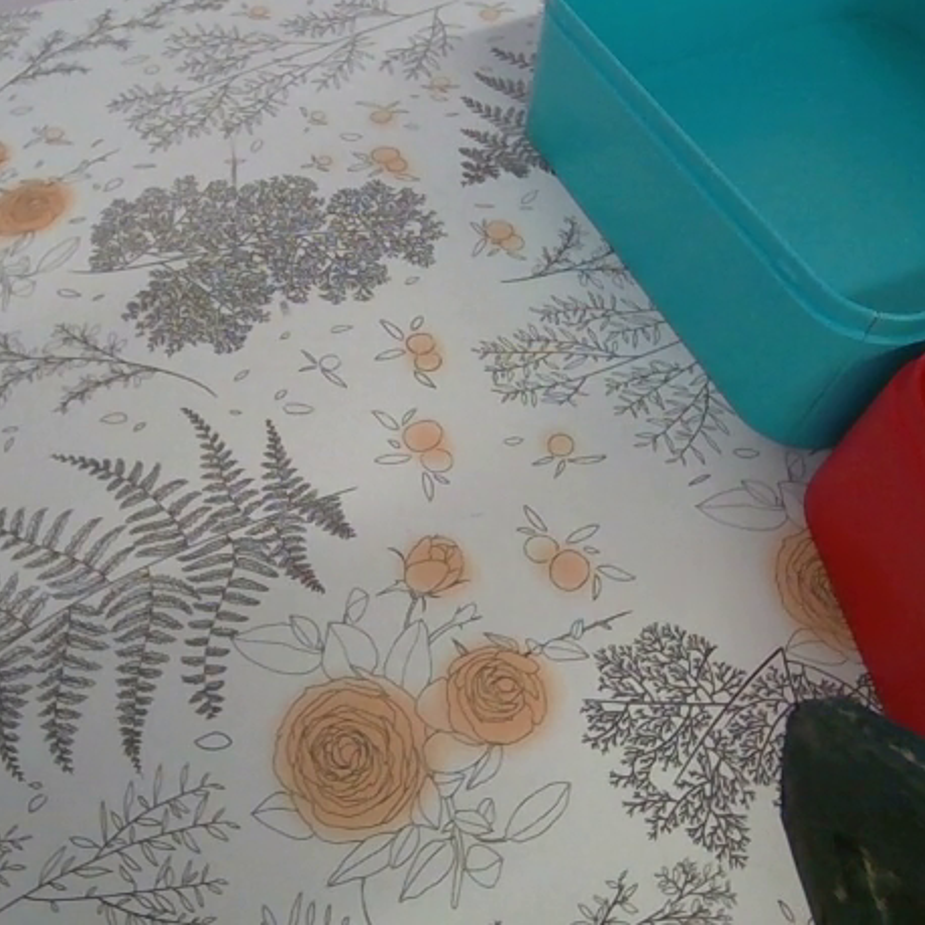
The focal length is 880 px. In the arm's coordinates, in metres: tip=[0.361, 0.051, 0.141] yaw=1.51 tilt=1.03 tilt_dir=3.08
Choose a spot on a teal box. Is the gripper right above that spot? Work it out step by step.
Teal box: at (867, 142)
Spot straight below the gripper: (380, 900)
Gap right in the image ≈ 0.198 m
Gap up in the image ≈ 0.263 m
Image right, in the arm's axes = (cos(yaw), sin(yaw)) = (cos(1.51), sin(1.51)) = (0.061, 0.998)
Image up, in the arm's axes = (-sin(yaw), cos(yaw)) = (-0.998, 0.061)
Move = gap right × image right + gap up × image up = 0.198 × (0.061, 0.998) + 0.263 × (-0.998, 0.061) = (-0.250, 0.214) m
Goal = tip + move = (0.361, 0.051) + (-0.250, 0.214) = (0.111, 0.265) m
Distance to move = √((-0.250)² + 0.214²) = 0.329 m
Lined up (within 0.02 m)? 0.329 ≥ 0.02, so no
